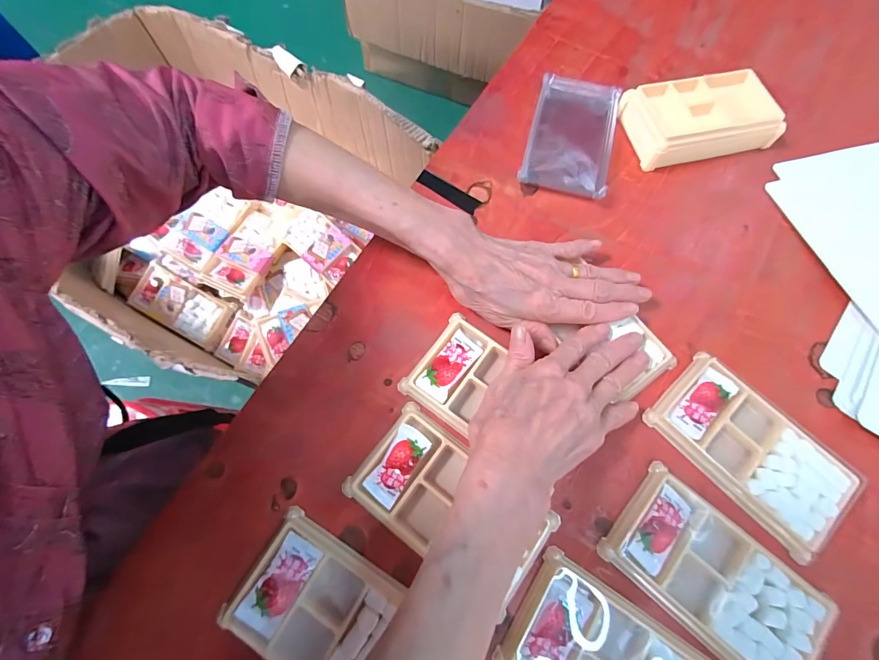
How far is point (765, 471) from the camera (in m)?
0.292
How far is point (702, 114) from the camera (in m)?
0.383
